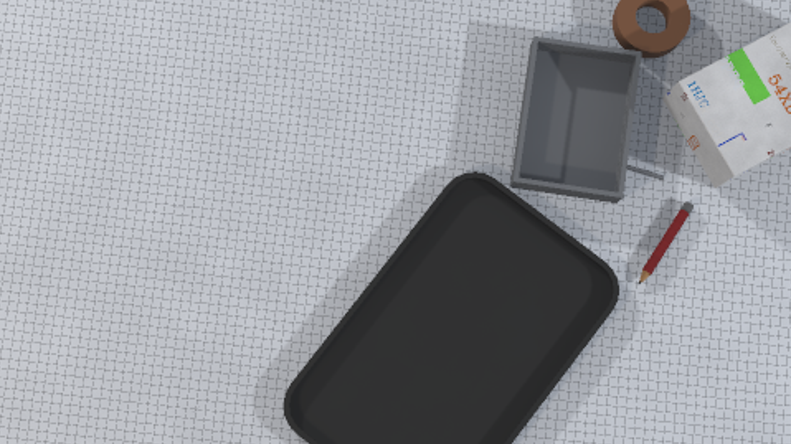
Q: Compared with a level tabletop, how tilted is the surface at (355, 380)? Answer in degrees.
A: Approximately 0 deg.
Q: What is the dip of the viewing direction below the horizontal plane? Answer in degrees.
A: Approximately 80 deg.
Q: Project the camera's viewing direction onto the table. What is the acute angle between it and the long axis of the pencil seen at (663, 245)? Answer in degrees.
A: Approximately 29 deg.
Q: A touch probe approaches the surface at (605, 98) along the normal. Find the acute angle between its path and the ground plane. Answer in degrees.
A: Approximately 90 deg.
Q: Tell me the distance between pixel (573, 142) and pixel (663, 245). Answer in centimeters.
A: Approximately 12 cm.
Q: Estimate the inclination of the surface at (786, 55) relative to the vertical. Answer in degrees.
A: Approximately 90 deg.
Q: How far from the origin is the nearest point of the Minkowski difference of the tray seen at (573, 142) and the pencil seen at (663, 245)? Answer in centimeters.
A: Approximately 5 cm.
